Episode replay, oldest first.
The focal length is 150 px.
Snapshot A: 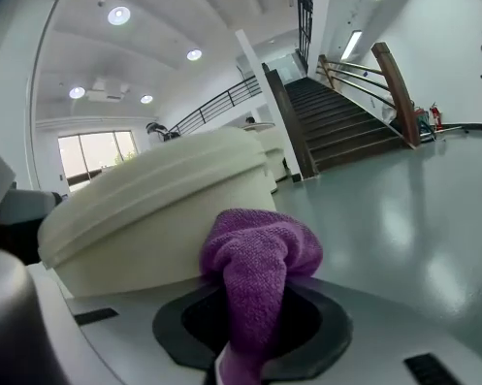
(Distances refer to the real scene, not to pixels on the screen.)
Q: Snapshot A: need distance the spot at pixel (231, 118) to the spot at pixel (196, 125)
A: Estimated: 1.70 m.
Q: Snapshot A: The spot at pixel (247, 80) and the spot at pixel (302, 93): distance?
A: I'd say 2.82 m.
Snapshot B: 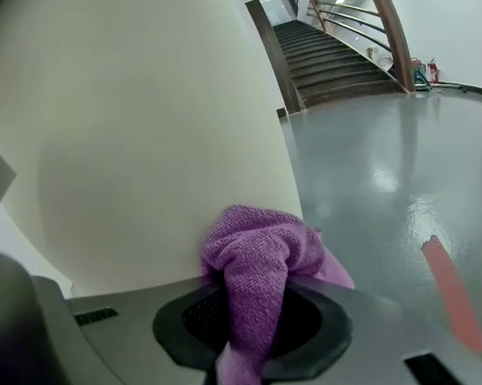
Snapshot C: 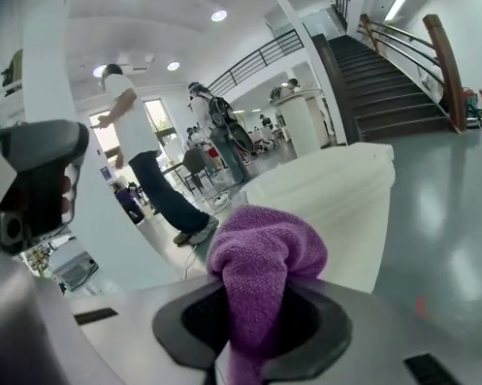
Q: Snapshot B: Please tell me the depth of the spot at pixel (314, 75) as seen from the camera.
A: Its depth is about 1.49 m.
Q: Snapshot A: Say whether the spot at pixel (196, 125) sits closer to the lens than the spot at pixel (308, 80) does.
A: Nope
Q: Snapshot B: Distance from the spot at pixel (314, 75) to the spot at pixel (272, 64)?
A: I'd say 0.76 m.
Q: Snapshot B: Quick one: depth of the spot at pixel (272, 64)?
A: The spot at pixel (272, 64) sits about 1.17 m away.
